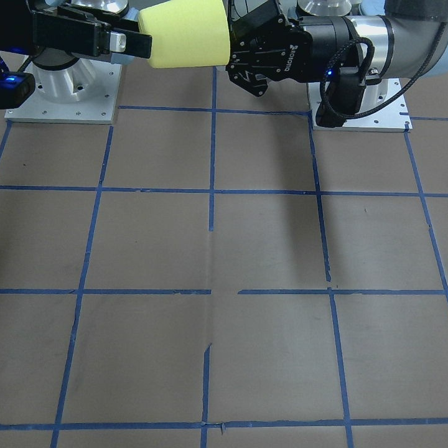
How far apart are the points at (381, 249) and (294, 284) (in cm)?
20.7
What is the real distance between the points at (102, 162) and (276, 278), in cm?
48.0
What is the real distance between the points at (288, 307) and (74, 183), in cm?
54.0
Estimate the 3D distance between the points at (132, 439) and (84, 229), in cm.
42.4
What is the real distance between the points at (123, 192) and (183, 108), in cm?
28.4
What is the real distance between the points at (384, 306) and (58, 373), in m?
0.621
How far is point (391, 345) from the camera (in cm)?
81.7
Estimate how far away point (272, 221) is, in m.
0.938
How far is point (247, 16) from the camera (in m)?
0.475
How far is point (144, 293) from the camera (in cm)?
84.4
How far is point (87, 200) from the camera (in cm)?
94.4
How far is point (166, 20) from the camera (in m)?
0.433
